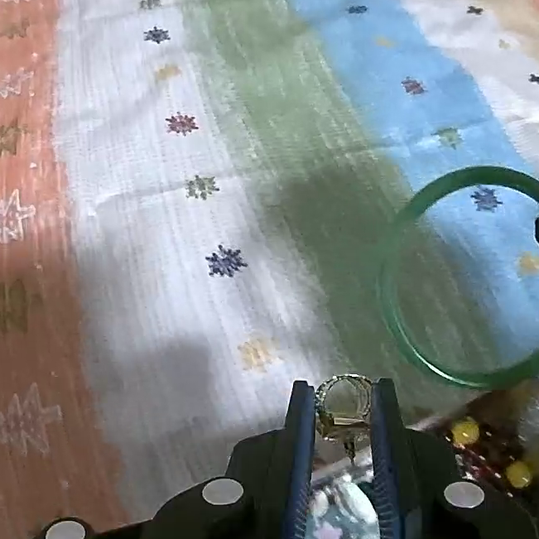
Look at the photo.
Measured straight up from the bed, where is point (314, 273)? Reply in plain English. Relative to the bed, the height of point (314, 273) is 0.0 centimeters.
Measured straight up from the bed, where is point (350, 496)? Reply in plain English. Measured up from the bed, point (350, 496) is at 3.0 centimeters.
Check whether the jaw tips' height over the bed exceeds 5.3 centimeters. Yes.
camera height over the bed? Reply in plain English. The lens's height over the bed is 25.7 centimeters.
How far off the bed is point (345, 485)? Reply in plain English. Point (345, 485) is 2.9 centimeters above the bed.
